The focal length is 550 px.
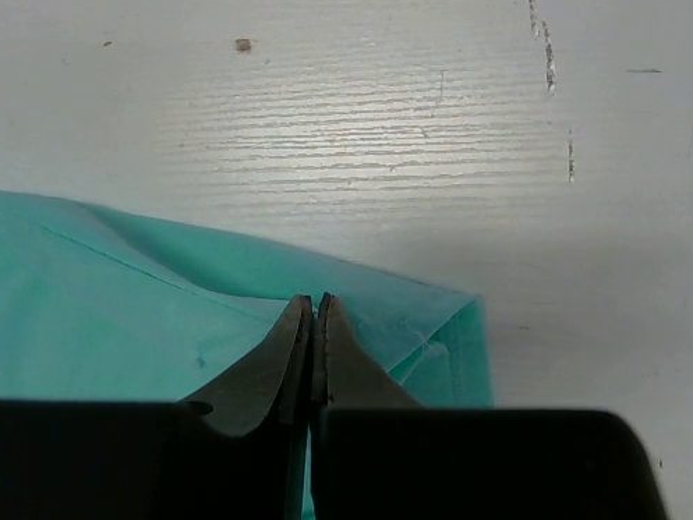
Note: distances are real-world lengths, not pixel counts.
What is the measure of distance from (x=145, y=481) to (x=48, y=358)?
225mm

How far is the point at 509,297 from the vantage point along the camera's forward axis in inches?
7.81

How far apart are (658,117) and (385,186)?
0.097 meters

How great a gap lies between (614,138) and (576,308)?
0.061 meters

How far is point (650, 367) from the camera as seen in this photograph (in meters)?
0.195

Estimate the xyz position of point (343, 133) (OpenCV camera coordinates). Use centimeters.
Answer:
(-0.1, -4.7, 20.0)

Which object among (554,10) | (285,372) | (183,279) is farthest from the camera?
(183,279)

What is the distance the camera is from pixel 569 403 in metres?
0.200

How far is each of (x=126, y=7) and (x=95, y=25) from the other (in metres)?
0.014

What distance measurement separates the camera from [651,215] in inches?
7.47

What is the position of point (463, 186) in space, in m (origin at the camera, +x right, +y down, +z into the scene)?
(0.042, -0.027, 0.197)

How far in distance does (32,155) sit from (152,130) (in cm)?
5.3

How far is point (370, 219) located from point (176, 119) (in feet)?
0.276

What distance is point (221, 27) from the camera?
0.665 feet

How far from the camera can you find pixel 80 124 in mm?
213

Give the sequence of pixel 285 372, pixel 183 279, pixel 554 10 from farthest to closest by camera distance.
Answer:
pixel 183 279 → pixel 554 10 → pixel 285 372

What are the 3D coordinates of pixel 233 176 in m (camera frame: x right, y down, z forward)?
(-0.043, -0.032, 0.207)

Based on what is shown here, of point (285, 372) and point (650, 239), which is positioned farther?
point (650, 239)

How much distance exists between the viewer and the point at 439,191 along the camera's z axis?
0.198 metres

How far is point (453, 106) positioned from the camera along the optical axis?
19.5cm

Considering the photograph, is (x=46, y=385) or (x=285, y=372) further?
(x=46, y=385)

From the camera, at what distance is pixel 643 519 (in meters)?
0.031

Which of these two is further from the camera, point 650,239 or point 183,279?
point 183,279
